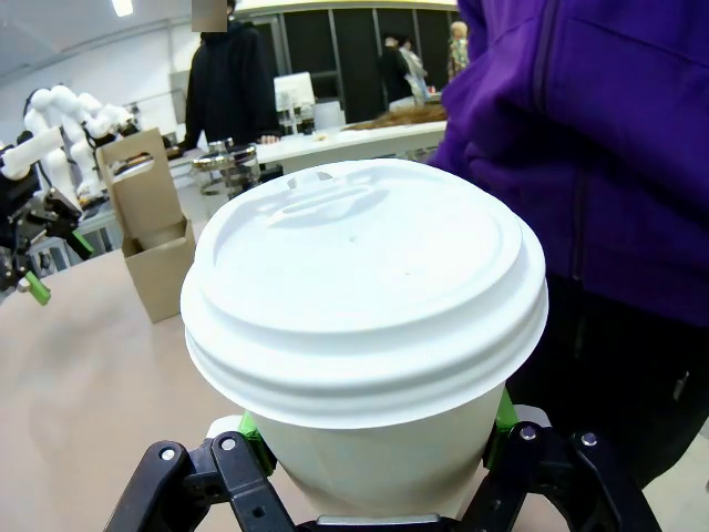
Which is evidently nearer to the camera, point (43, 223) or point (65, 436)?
point (65, 436)

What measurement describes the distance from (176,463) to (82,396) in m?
0.36

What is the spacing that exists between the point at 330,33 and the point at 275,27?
944mm

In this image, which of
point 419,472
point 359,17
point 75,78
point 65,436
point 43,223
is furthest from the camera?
point 359,17

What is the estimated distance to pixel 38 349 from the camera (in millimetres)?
432

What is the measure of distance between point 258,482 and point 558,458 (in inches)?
2.99

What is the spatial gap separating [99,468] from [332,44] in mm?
6946

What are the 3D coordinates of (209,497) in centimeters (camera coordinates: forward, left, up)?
(9.4, 4.0, -6.1)

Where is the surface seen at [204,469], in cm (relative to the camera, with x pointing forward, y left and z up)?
(9.3, 4.0, -5.1)

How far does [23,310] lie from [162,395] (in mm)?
471

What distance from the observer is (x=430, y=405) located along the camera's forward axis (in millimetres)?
69

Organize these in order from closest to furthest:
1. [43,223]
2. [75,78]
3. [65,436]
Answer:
1. [65,436]
2. [43,223]
3. [75,78]

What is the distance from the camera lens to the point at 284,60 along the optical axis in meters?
5.75

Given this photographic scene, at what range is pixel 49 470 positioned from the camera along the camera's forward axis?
251mm

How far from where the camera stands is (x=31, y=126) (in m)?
1.43

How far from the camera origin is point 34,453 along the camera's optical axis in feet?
0.87

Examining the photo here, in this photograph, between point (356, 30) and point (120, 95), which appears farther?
point (356, 30)

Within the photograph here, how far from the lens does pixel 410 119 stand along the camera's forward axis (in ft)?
5.98

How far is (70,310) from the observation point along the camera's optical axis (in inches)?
20.67

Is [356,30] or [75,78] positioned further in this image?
[356,30]

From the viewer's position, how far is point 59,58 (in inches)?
167.61

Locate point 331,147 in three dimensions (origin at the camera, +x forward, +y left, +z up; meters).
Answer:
(1.539, 0.091, 0.505)

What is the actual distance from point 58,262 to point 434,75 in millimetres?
6633
